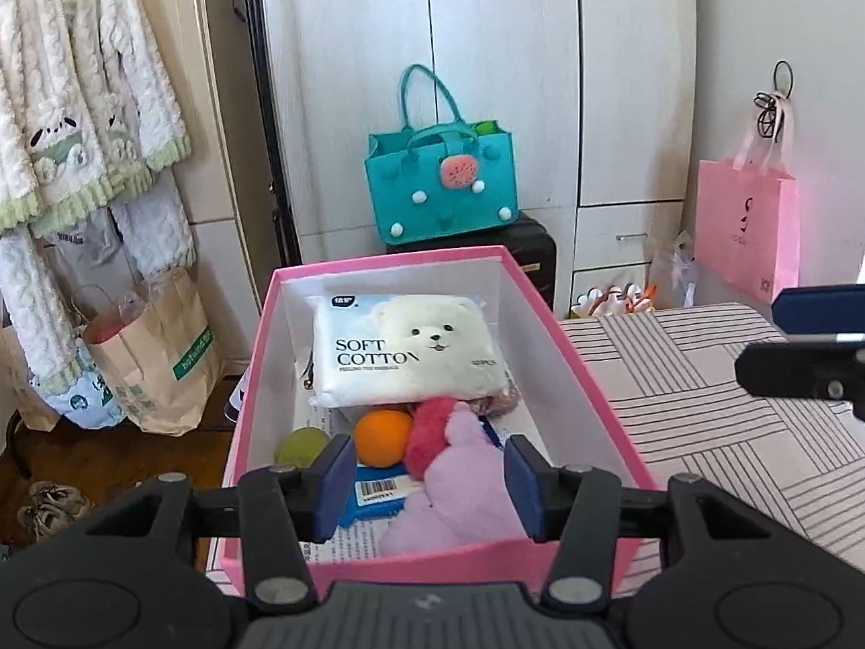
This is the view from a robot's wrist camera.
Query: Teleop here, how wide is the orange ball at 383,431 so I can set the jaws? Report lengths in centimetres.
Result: 3.8 centimeters
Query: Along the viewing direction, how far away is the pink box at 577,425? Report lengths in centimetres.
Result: 30.1 centimeters
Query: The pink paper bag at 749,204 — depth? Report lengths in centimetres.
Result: 87.1 centimeters
